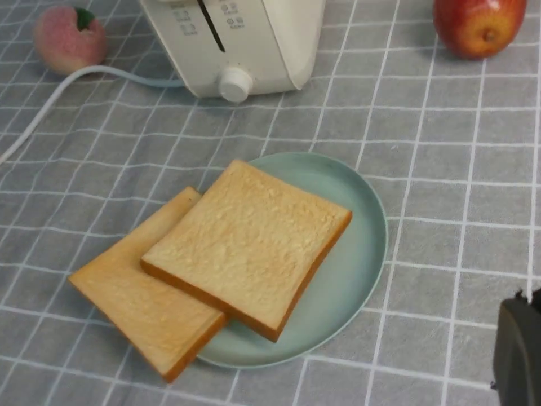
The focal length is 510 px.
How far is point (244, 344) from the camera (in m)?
0.370
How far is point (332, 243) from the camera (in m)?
0.383
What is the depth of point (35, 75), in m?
0.653
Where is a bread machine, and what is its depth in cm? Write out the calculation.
Location: (257, 50)
Opposite edges: (165, 51), (316, 51)
Span in the image = 316 - 165 = 151 px
True span ≈ 13.8 cm
Distance from the camera = focal length × true span / span in the image = 510 × 13.8 / 151 = 46.6 cm
